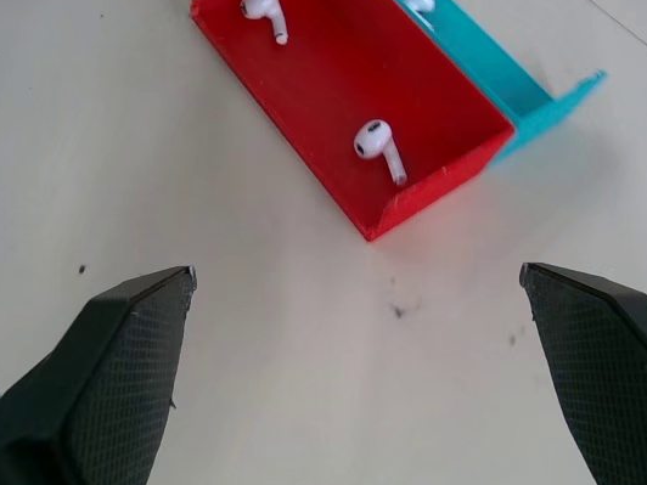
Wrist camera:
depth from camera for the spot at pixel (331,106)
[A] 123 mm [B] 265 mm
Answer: B
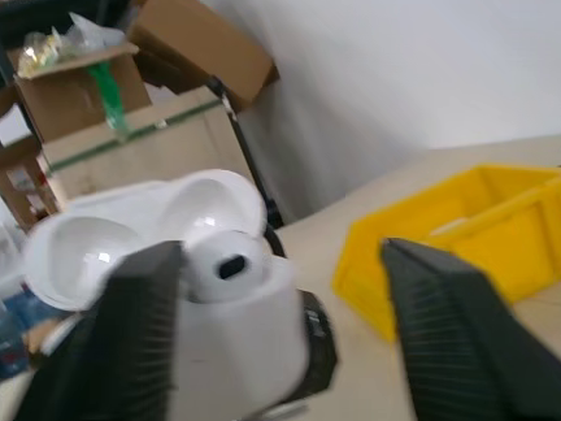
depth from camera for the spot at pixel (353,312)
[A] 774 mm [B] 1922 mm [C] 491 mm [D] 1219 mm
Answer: C
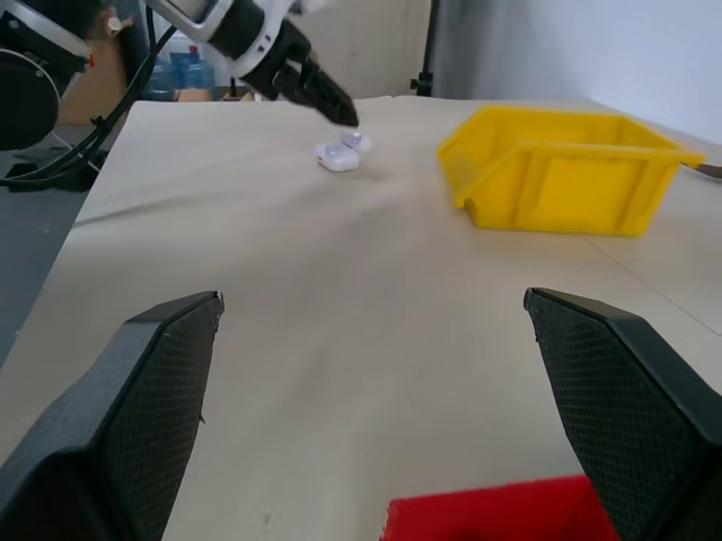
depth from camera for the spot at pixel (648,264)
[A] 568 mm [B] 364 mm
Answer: B
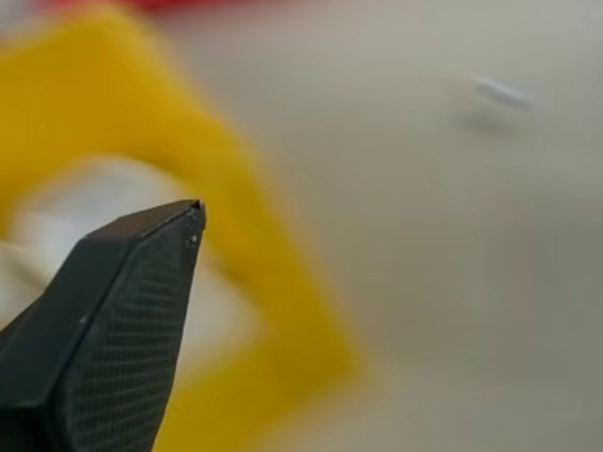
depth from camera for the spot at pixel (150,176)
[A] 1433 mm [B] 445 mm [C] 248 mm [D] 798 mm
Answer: C
